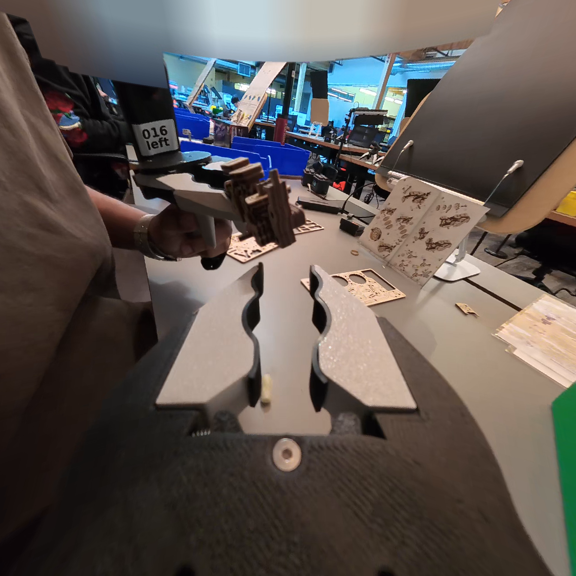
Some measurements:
1. Distance from the spot at pixel x=452, y=418 to the grey table at x=280, y=311?
10.9 in
2. I need to know which of the monitor stand at x=455, y=268 and the upright instruction sheet at x=421, y=228 is farther from the camera.
the monitor stand
3. Is the spot at pixel x=547, y=19 or the model at x=265, y=211 the nearer one?
the model at x=265, y=211
4. how much deeper in the frame is the spot at pixel x=286, y=95 than the grey table at x=280, y=311
50.0 in
5. Now determine: the spot at pixel x=554, y=271 or the spot at pixel x=73, y=426, which is farther from the camera?
the spot at pixel x=554, y=271
6. Depth of the spot at pixel x=15, y=247 from the viewer?
5.7 in
7. Is the spot at pixel x=452, y=418 out past 1 in from the camera?
yes
